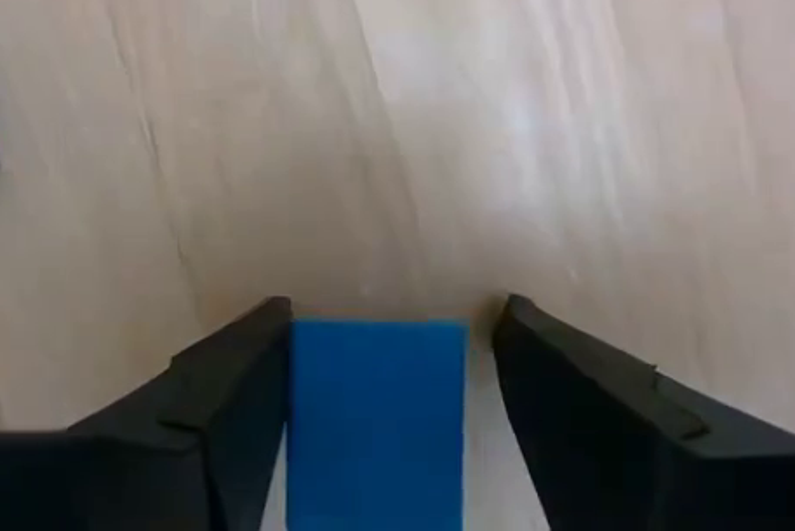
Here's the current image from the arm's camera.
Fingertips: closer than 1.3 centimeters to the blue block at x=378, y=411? no
